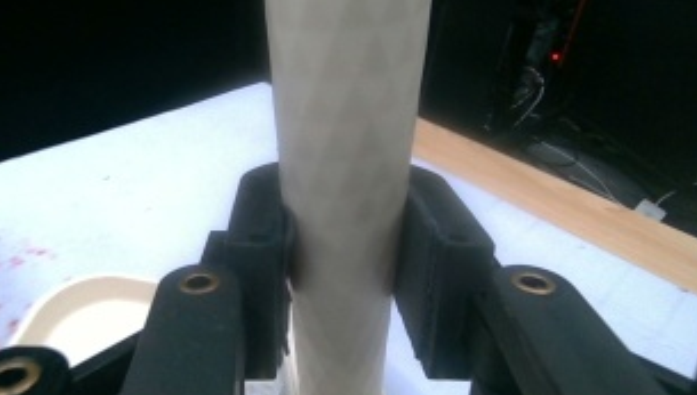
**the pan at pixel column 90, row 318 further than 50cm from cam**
No.

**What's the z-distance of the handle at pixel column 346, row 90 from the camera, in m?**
About 0.072m.

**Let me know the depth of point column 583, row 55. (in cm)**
About 167.6cm.

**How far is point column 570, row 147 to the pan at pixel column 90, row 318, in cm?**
About 180.3cm.

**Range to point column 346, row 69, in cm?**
About 7.1cm.

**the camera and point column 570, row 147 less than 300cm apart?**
Yes.

